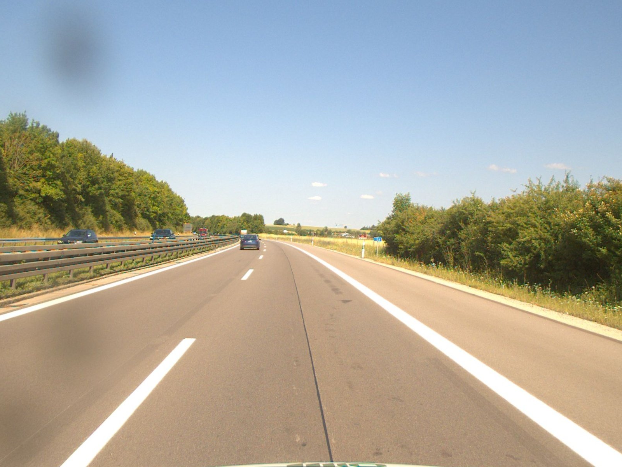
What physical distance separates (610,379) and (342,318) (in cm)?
541

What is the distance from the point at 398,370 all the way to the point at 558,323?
17.8 feet

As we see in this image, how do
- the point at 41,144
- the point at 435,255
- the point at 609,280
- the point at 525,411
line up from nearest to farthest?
the point at 525,411
the point at 609,280
the point at 435,255
the point at 41,144

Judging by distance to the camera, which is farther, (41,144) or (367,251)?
(41,144)

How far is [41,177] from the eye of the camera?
6258 cm

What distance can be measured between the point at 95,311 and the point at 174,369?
5859 mm

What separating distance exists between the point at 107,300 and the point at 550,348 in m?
9.53

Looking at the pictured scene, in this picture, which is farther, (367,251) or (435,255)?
(367,251)

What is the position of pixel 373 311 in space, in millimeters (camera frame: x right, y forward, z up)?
(1238, 12552, -1486)

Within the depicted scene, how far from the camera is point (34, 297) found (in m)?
14.8

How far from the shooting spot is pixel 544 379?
266 inches

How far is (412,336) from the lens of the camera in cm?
959

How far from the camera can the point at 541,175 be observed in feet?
76.5

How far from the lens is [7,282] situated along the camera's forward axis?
583 inches

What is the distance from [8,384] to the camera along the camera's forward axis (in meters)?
6.28

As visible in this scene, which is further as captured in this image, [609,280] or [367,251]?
[367,251]

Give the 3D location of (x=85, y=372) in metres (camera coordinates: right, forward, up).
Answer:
(-2.48, 6.86, -1.45)

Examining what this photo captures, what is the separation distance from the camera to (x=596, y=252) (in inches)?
645

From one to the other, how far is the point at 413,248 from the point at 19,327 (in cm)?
2917

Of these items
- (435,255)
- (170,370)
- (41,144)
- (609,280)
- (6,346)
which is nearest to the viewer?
(170,370)

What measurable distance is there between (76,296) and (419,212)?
28.9 metres

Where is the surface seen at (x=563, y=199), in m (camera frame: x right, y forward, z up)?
(7.80, 19.49, 1.00)

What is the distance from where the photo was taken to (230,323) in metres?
10.8
